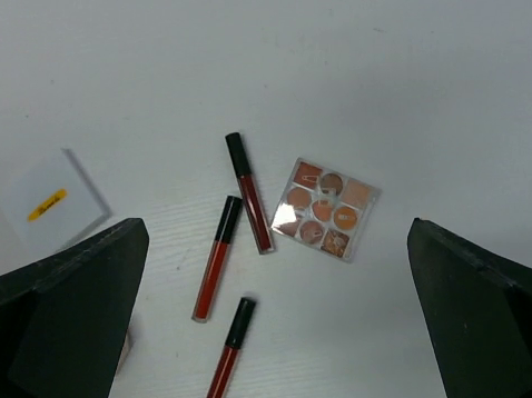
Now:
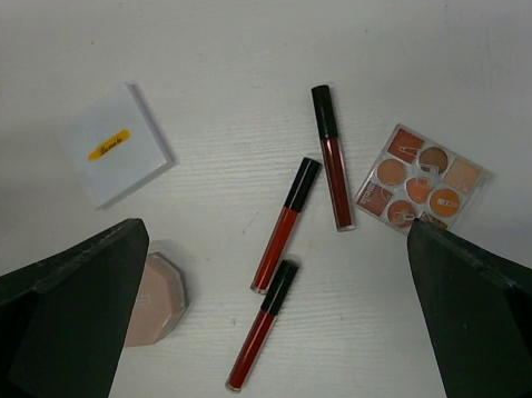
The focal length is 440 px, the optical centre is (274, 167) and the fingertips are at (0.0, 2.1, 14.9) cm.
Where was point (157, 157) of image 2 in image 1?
[93, 210]
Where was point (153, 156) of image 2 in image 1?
[89, 209]
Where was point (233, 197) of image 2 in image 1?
[167, 238]
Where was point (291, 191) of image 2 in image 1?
[219, 226]
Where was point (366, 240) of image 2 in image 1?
[286, 259]
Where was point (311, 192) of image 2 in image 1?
[236, 225]
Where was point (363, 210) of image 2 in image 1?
[279, 233]
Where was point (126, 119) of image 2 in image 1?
[62, 179]
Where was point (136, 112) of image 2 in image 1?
[71, 172]
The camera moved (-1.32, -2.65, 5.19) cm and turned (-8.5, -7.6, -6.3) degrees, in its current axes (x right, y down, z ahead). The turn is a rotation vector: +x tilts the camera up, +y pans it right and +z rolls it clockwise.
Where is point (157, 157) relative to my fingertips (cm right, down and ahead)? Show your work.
Same point in image 1: (93, 210)
Lens distortion: small
Corrected for the turn = (93, 210) rotated by (8.5, 7.6, 6.3) degrees = (158, 128)
Parallax in y = 128 - 157 = -29 px
Pixels from centre = 128 - 167 = -39 px
Depth = (focal length * move down - pixels from centre * move ahead) / parallax = (440 * (-2.65) - (-39) * 5.19) / (-29) = (-1166 - (-202.41)) / (-29) = -963.59 / (-29) = 33.2 cm
Right of the camera = (x - centre x) * depth / focal length = (157 - 274) * 33.2 / 440 = -8.8 cm
Down from the camera = (y - centre y) * depth / focal length = (157 - 167) * 33.2 / 440 = -0.8 cm
From the fingertips = (right, down, depth) - fingertips = (-8.8, -0.8, 33.2) - (0.0, 2.1, 14.9) = (-8.8, -2.9, 18.3) cm
Is that point where the fingertips would close? no
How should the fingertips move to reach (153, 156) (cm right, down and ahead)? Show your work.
Same point in image 1: (89, 209)
Lens distortion: small
Corrected for the turn = (89, 209) rotated by (8.5, 7.6, 6.3) degrees = (155, 127)
Parallax in y = 127 - 156 = -29 px
Pixels from centre = 127 - 167 = -40 px
Depth = (focal length * move down - pixels from centre * move ahead) / parallax = (440 * (-2.65) - (-40) * 5.19) / (-29) = (-1166 - (-207.6)) / (-29) = -958.4 / (-29) = 33.0 cm
Right of the camera = (x - centre x) * depth / focal length = (153 - 274) * 33.0 / 440 = -9.1 cm
Down from the camera = (y - centre y) * depth / focal length = (156 - 167) * 33.0 / 440 = -0.8 cm
From the fingertips = (right, down, depth) - fingertips = (-9.1, -0.8, 33.0) - (0.0, 2.1, 14.9) = (-9.1, -2.9, 18.1) cm
Is that point where the fingertips would close? no
